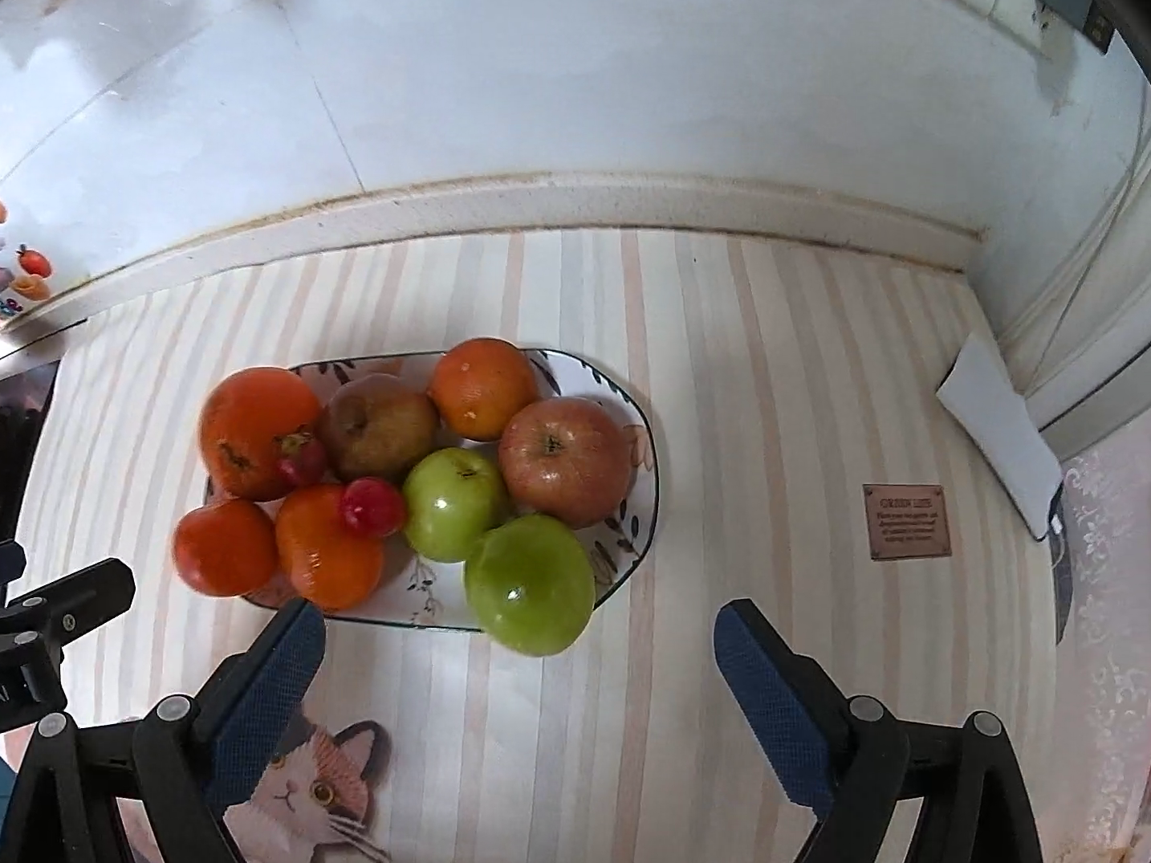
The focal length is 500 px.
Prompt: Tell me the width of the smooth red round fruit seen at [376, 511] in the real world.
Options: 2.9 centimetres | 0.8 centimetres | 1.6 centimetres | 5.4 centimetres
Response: 2.9 centimetres

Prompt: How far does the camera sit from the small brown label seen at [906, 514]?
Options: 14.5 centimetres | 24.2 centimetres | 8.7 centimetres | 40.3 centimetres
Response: 24.2 centimetres

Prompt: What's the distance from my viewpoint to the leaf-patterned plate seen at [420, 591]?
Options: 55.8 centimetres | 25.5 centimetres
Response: 25.5 centimetres

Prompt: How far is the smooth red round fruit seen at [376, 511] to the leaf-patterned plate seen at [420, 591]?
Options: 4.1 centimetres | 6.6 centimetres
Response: 6.6 centimetres

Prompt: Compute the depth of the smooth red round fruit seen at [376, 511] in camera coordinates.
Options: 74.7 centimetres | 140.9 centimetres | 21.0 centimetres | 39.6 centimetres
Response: 21.0 centimetres

